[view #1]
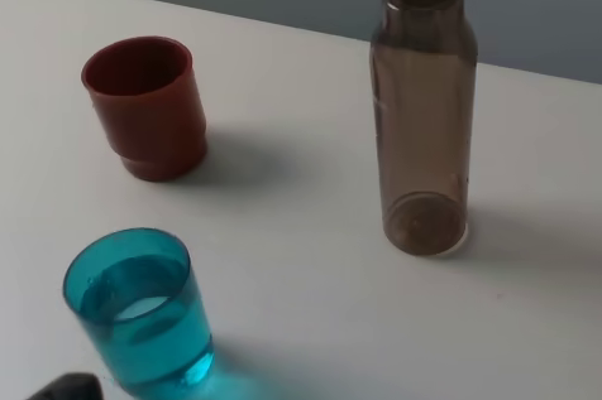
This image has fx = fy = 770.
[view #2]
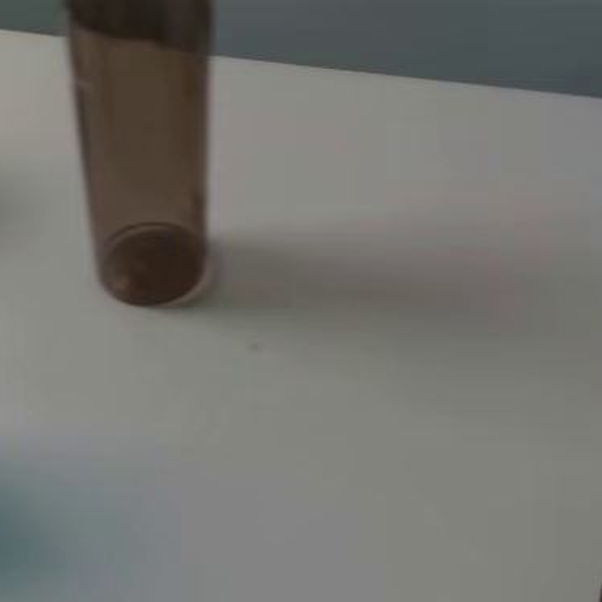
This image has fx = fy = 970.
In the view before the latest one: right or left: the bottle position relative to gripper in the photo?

right

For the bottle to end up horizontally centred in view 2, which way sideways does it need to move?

right

